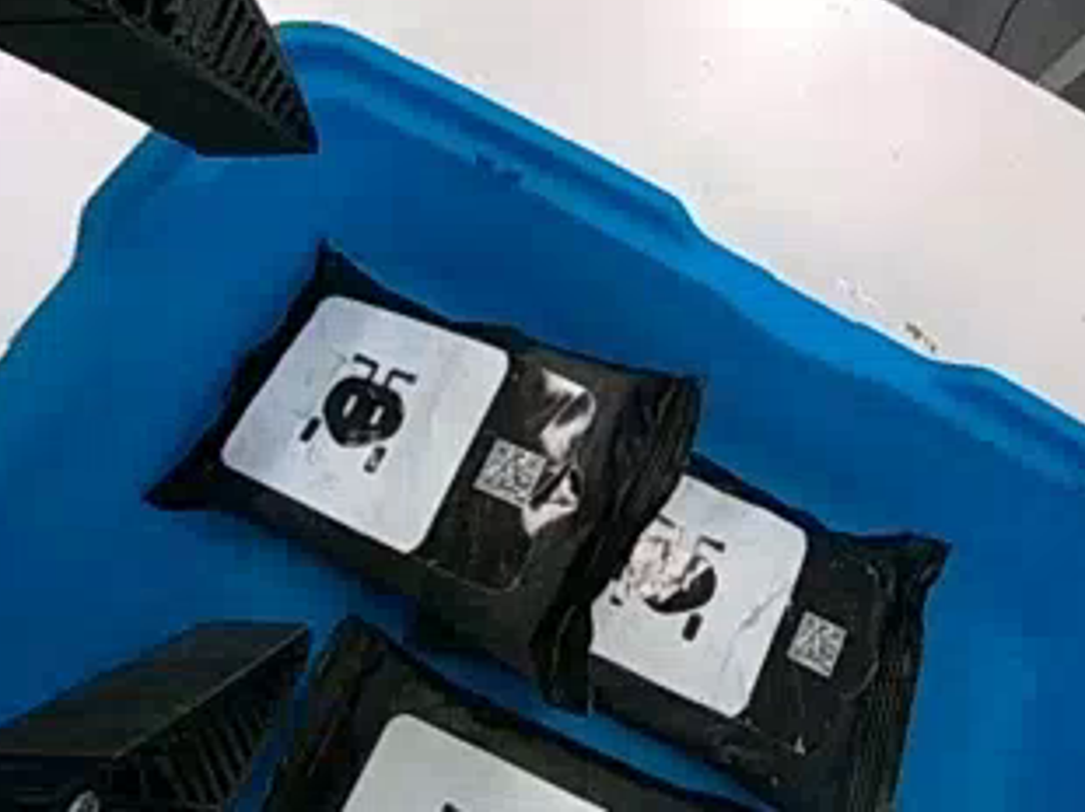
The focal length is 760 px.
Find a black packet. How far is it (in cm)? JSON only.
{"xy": [460, 453], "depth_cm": 19.6}
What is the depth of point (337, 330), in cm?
21.3
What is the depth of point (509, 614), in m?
0.188
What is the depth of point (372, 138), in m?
0.202
